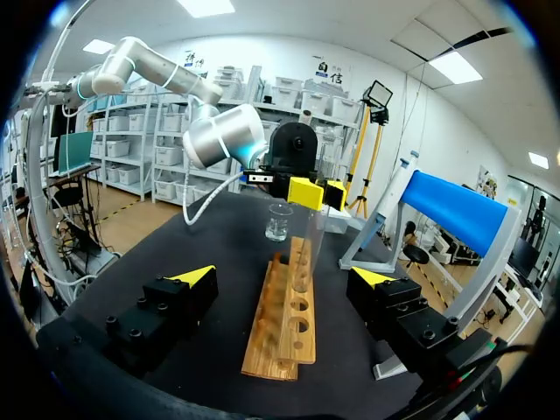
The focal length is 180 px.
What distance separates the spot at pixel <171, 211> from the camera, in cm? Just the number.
202
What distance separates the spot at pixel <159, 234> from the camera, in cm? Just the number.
38
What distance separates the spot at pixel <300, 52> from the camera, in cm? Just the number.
186
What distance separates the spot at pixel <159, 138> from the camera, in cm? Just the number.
217
